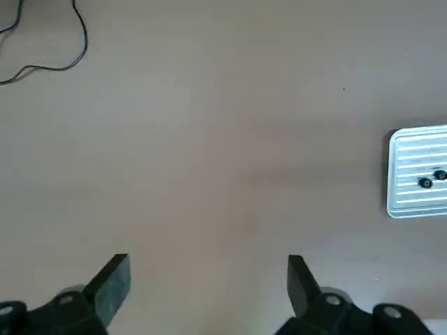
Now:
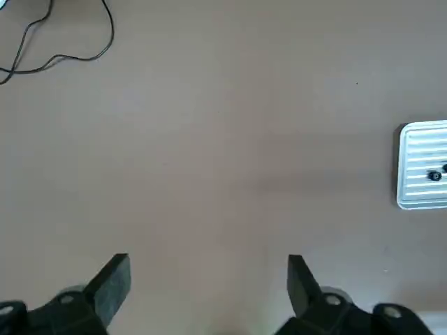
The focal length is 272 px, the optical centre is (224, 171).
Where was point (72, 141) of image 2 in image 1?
[49, 154]
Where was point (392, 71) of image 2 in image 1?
[379, 75]
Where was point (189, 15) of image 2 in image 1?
[166, 21]
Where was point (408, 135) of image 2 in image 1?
[398, 142]
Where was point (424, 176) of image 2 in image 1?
[415, 183]
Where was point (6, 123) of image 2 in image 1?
out of view
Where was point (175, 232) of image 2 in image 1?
[159, 246]
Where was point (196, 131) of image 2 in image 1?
[177, 142]
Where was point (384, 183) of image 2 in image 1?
[374, 191]
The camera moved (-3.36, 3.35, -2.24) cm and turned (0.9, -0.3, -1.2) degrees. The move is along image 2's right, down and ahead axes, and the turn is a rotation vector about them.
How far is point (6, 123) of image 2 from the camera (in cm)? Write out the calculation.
Same point in image 1: out of view, so can't triangulate
Depth by eye ≈ 59.9 cm
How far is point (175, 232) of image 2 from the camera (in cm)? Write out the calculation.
Same point in image 1: (159, 246)
Lens distortion: small
With the camera's turn undone = (159, 246) rotated by (-0.9, 0.3, 1.2) degrees = (159, 249)
Shift in y = 249 - 232 = 17 px
Pixels from centre = 249 - 171 = 78 px
Depth = (focal length · move down - pixels from centre · move ahead) / shift = (272 · 3.35 - 78 · (-2.24)) / 17 = (911.2 - (-174.72)) / 17 = 1085.92 / 17 = 63.9 cm
